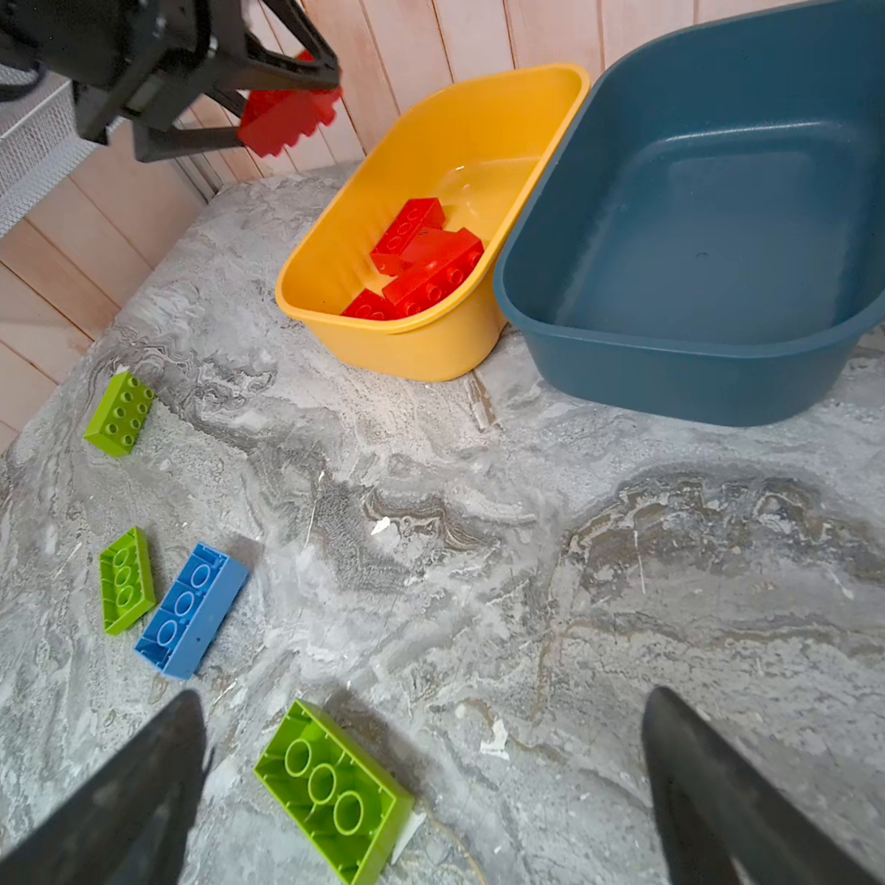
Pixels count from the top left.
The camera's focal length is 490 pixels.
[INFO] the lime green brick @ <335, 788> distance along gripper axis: 2 in
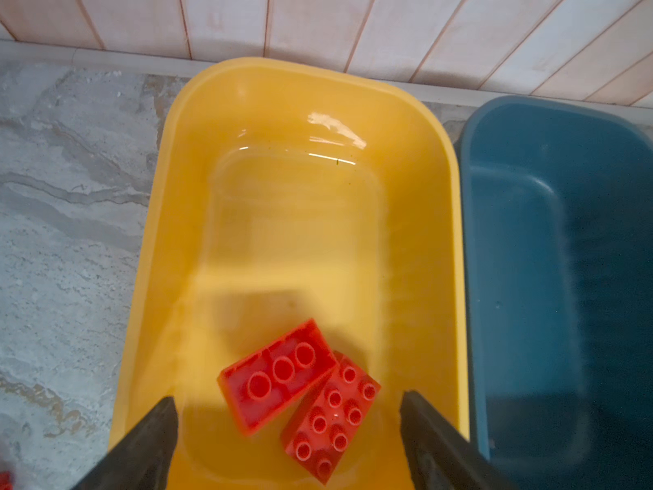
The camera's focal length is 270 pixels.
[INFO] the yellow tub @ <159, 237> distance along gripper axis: 2 in
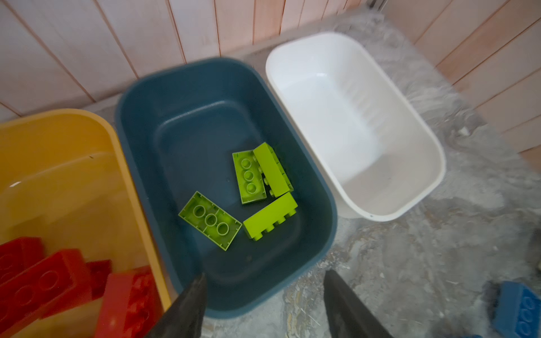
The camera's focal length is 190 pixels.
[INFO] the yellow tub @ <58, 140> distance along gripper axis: 5 in
